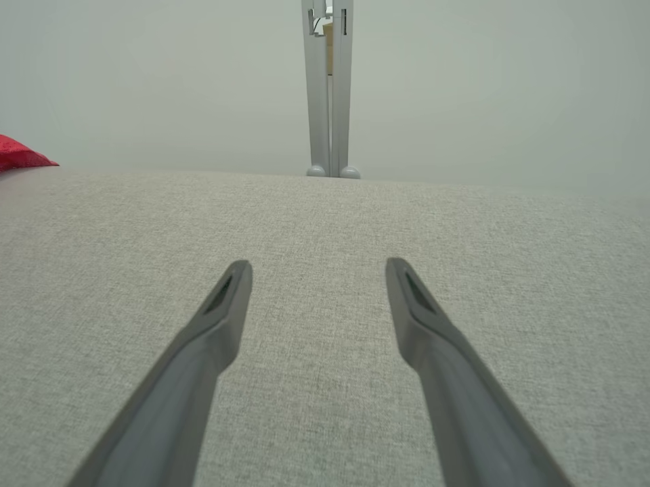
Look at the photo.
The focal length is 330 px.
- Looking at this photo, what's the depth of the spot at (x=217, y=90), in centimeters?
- 62.2 centimeters.
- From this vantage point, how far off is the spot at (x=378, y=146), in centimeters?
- 63.6 centimeters.
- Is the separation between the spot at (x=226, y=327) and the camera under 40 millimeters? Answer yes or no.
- No.
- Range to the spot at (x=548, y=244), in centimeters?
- 27.0 centimeters.
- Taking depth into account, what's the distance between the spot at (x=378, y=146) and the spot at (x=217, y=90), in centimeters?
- 32.4 centimeters.
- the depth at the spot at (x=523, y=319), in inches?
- 8.2 inches.
